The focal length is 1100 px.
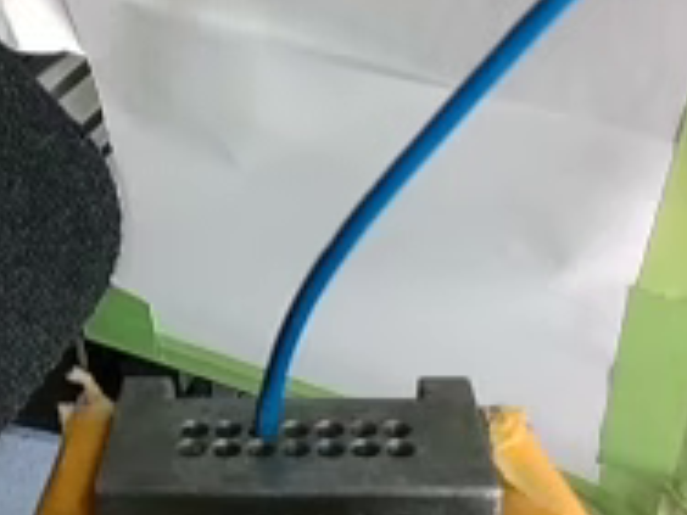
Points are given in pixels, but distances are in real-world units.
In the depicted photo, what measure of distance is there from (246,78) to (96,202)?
119 mm

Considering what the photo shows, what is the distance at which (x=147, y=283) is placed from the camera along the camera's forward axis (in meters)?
0.567

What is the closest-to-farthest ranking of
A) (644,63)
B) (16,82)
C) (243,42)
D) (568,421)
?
1. (644,63)
2. (243,42)
3. (568,421)
4. (16,82)

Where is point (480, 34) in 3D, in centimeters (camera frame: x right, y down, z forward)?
(4.6, -7.6, 38.0)

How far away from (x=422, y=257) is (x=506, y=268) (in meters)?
0.038

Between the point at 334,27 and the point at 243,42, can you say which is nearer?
the point at 334,27

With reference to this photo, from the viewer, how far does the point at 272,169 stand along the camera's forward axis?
47.9 cm

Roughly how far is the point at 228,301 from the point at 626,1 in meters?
0.265

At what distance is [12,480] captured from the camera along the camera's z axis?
58.1 cm

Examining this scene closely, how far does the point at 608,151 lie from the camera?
1.249ft

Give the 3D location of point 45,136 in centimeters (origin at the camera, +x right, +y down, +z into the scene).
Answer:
(-14.1, -5.7, 51.7)

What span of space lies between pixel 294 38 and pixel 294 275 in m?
0.124

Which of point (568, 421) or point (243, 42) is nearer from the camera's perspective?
point (243, 42)

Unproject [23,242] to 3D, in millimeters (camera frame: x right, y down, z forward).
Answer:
(-147, -7, 499)

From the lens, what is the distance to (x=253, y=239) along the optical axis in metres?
0.509

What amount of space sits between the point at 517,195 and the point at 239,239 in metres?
0.155

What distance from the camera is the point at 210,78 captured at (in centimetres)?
46.9

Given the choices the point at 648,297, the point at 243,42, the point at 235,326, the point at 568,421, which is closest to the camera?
the point at 648,297

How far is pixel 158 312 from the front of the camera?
576mm

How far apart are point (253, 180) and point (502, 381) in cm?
14.0

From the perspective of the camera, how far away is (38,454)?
1.846ft

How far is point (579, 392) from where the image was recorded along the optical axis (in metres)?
0.463

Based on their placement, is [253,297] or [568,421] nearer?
[568,421]
